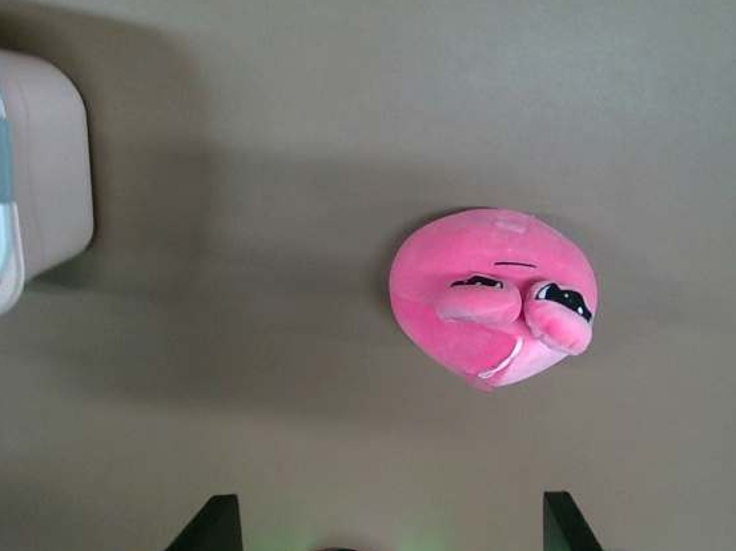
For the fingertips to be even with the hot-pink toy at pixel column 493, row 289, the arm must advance 7.9 in.
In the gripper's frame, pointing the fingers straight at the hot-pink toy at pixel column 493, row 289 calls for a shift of 2.3 in to the right and 2.1 in up.
